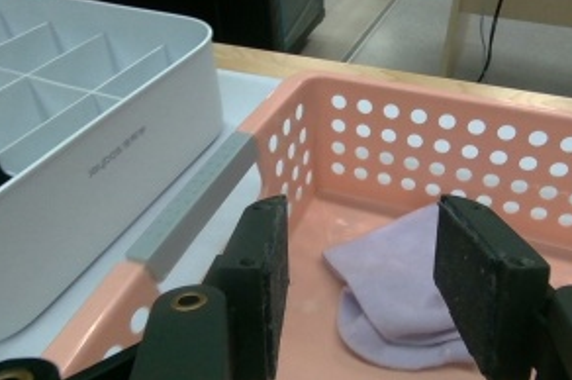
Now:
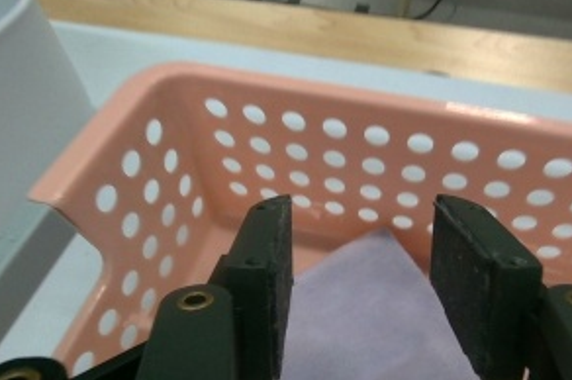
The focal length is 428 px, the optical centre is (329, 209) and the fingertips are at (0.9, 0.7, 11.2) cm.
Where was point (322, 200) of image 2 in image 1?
[399, 177]
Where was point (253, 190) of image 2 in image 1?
[349, 169]
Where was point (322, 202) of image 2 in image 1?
[399, 179]
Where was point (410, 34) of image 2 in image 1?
[458, 89]
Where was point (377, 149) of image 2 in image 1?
[446, 132]
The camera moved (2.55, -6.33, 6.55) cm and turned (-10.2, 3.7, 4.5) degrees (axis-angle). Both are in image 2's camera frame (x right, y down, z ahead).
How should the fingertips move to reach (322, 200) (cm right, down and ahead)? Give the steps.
Match in image 1: (399, 177)
Lens distortion: small
With the camera's turn undone = (399, 177) rotated by (10.2, -3.7, -4.5) degrees = (367, 95)
Disparity in y = 95 - 200 = -105 px
Pixels from centre = 95 - 209 = -114 px
Depth = (focal length * move down - pixels from centre * move ahead) / disparity = (428 * (-6.33) - (-114) * 6.55) / (-105) = (-2709.24 - (-746.7)) / (-105) = -1962.54 / (-105) = 18.7 cm
Right of the camera = (x - centre x) * depth / focal length = (322 - 329) * 18.7 / 428 = -0.3 cm
Down from the camera = (y - centre y) * depth / focal length = (200 - 209) * 18.7 / 428 = -0.4 cm
Offset = (right, down, depth) - fingertips = (-0.3, -0.4, 18.7) - (0.9, 0.7, 11.2) = (-1.2, -1.1, 7.5) cm
Between the fingers? no
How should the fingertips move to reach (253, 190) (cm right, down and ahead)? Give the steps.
Match in image 1: (349, 169)
Lens distortion: small
With the camera's turn undone = (349, 169) rotated by (10.2, -3.7, -4.5) degrees = (315, 90)
Disparity in y = 90 - 190 = -100 px
Pixels from centre = 90 - 209 = -119 px
Depth = (focal length * move down - pixels from centre * move ahead) / disparity = (428 * (-6.33) - (-119) * 6.55) / (-100) = (-2709.24 - (-779.45)) / (-100) = -1929.79 / (-100) = 19.3 cm
Right of the camera = (x - centre x) * depth / focal length = (253 - 329) * 19.3 / 428 = -3.4 cm
Down from the camera = (y - centre y) * depth / focal length = (190 - 209) * 19.3 / 428 = -0.9 cm
Offset = (right, down, depth) - fingertips = (-3.4, -0.9, 19.3) - (0.9, 0.7, 11.2) = (-4.3, -1.6, 8.1) cm
Between the fingers? no
